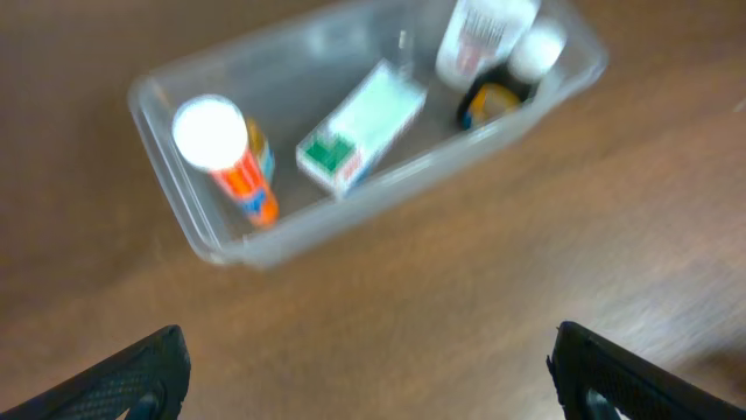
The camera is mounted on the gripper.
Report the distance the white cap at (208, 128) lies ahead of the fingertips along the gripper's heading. The white cap at (208, 128) is 4.7 in ahead.
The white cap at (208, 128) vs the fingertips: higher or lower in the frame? The white cap at (208, 128) is higher in the frame.
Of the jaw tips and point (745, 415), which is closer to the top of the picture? The jaw tips are closer to the top edge than point (745, 415).
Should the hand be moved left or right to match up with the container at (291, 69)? Pretty sure it's left.
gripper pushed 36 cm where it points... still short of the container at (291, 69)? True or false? False.
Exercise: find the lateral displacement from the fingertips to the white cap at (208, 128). Around 3.3 in left.
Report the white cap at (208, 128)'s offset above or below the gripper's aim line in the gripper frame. Move the gripper 1.0 in up.
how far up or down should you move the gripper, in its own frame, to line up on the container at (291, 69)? It's 1.6 in up in the gripper's frame.
